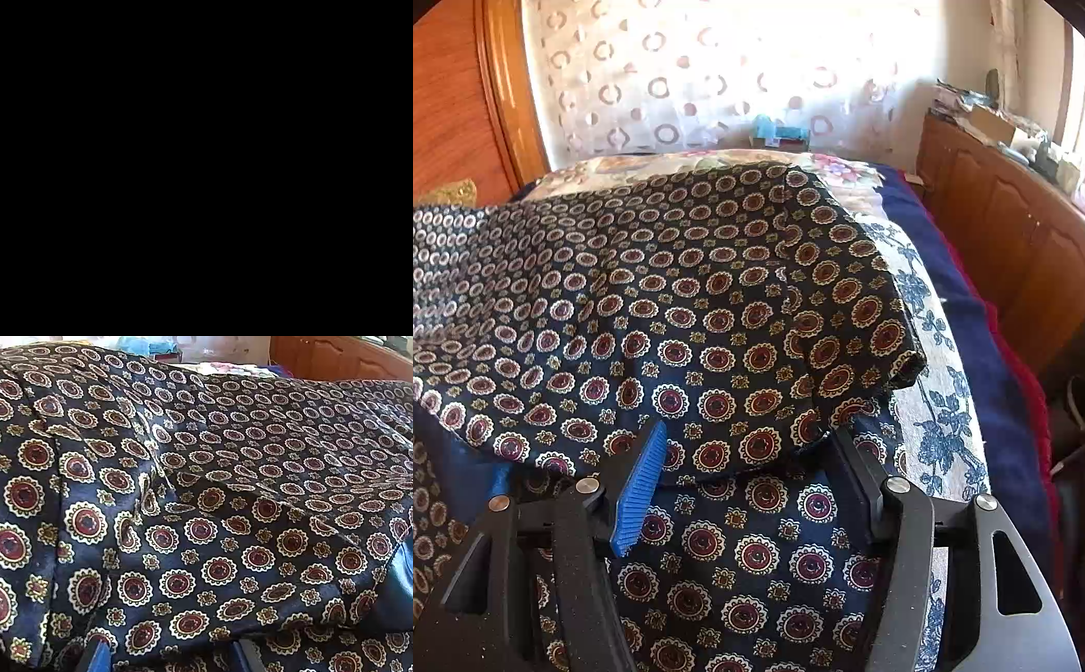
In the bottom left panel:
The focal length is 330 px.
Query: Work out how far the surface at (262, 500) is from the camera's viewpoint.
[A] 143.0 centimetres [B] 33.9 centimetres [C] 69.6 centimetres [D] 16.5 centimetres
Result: [D]
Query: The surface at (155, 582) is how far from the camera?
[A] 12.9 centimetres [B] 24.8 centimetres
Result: [A]
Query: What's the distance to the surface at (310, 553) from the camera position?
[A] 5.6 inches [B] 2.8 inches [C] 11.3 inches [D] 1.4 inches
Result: [A]
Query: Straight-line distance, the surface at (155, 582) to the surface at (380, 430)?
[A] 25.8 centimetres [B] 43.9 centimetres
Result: [A]
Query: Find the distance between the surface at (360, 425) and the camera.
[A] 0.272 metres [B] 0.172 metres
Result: [A]
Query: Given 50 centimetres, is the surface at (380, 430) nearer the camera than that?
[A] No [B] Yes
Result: [B]
